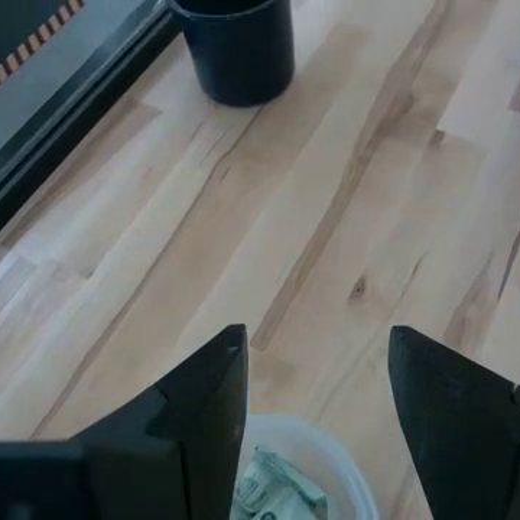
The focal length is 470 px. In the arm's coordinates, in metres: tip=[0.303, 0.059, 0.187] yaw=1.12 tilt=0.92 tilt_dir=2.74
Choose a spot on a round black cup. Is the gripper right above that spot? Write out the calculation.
Round black cup: pixel (236, 29)
Spot straight below the gripper: (317, 457)
Gap right in the image ≈ -0.046 m
Gap up in the image ≈ 0.287 m
Image right, in the arm's axes = (cos(yaw), sin(yaw)) = (cos(1.12), sin(1.12)) = (0.436, 0.900)
Image up, in the arm's axes = (-sin(yaw), cos(yaw)) = (-0.900, 0.436)
Move = gap right × image right + gap up × image up = -0.046 × (0.436, 0.900) + 0.287 × (-0.900, 0.436) = (-0.278, 0.084) m
New position = tip + move = (0.303, 0.059) + (-0.278, 0.084) = (0.025, 0.143) m
Distance to move = √((-0.278)² + 0.084²) = 0.290 m
Lined up (within 0.02 m)? 0.290 ≥ 0.02, so no
